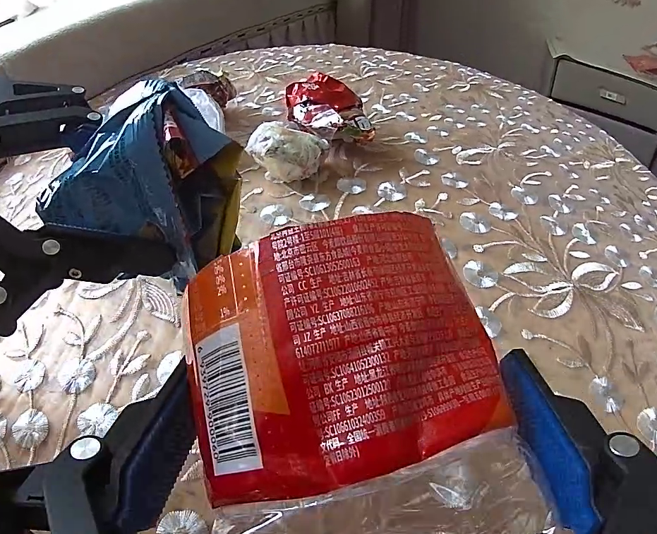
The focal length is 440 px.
The surface at (596, 411) or the surface at (492, 297): which one is farther away from the camera? surface at (492, 297)
How far away from the viewer does the surface at (44, 92) sit? [cm] No need to be exact. Number only. 17
does the surface at (27, 42) exceed 20 cm in distance from the camera
Write 1 for yes and 0 for no. 1
does the surface at (569, 159) sit further than 20 cm away from the lens
Write 1 for yes and 0 for no. 1
